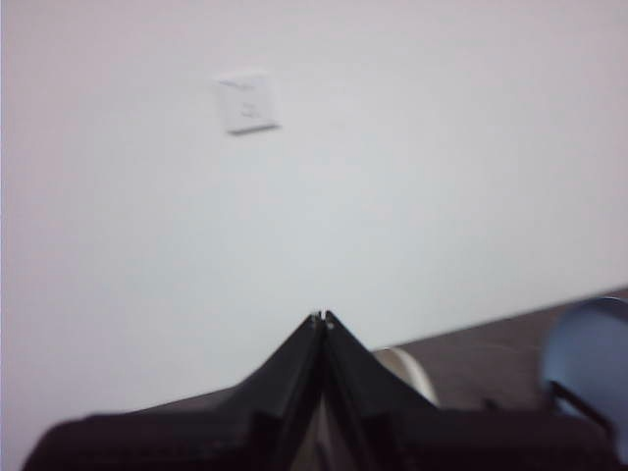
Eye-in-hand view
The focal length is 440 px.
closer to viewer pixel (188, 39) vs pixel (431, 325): Pixel (188, 39)
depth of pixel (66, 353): 31.1 inches
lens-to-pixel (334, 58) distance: 31.4 inches
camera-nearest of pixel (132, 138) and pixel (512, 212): Pixel (132, 138)
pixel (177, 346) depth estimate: 32.5 inches
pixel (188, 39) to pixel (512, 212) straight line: 27.1 inches
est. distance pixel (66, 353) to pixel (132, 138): 15.6 inches
